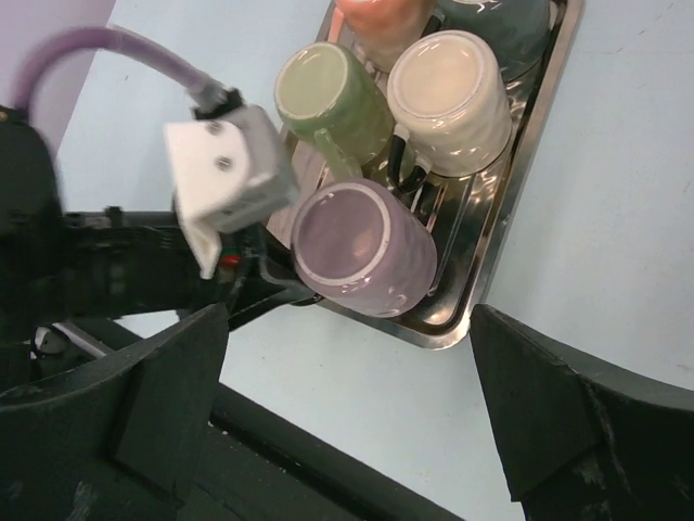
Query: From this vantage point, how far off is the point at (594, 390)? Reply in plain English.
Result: Looking through the camera, the point at (594, 390) is about 75 mm away.
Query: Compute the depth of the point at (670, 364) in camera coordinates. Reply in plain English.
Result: The camera depth at the point at (670, 364) is 286 mm.
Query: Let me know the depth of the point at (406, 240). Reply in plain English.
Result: Looking through the camera, the point at (406, 240) is about 274 mm away.
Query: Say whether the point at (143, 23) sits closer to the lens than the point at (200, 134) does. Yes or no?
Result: no
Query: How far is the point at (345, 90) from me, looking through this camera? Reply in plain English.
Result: The image puts the point at (345, 90) at a depth of 338 mm.
